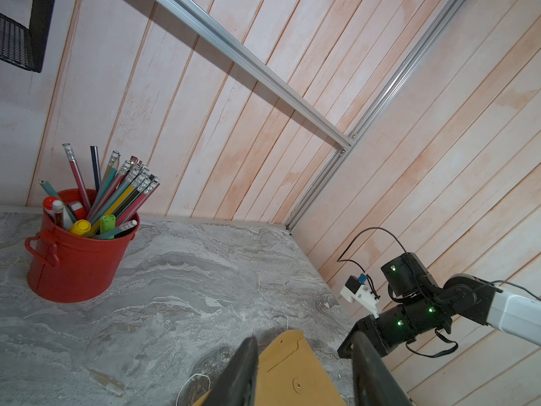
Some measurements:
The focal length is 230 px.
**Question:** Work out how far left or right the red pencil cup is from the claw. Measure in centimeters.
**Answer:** 28.3cm to the left

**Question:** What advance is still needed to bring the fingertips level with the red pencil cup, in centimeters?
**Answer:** 16.5cm

